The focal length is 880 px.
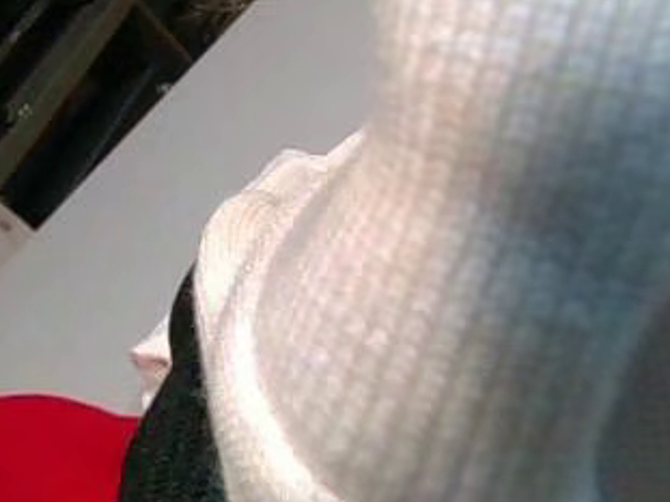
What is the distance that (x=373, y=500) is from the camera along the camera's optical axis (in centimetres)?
5.9

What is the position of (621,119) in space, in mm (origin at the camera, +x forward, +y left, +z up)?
(54, -17, 8)

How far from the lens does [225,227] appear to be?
84 millimetres

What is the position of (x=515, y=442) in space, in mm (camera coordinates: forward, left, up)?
(58, -11, -12)

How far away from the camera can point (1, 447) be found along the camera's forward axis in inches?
18.35

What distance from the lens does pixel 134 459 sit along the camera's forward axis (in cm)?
7.3

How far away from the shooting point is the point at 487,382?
2.22 inches

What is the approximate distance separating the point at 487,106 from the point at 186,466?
0.117 feet

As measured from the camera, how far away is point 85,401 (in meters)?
0.514

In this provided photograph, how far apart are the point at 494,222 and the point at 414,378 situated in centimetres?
1.1

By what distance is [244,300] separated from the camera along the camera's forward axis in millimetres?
64

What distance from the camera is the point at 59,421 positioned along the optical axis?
46.0 cm

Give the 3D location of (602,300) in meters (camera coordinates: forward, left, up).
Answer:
(0.055, -0.016, -0.003)

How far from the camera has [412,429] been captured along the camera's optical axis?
0.058 meters
